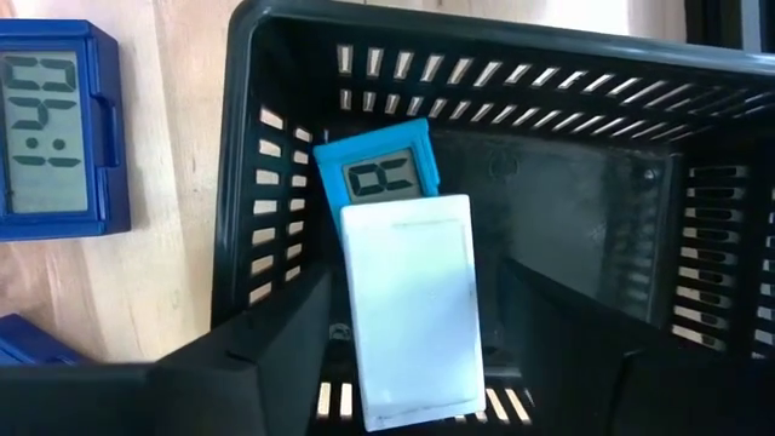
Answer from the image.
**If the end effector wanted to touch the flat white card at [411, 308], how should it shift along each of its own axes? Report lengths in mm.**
4 mm left, 0 mm down and 12 mm back.

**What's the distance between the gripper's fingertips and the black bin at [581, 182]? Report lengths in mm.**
72 mm from the fingertips.

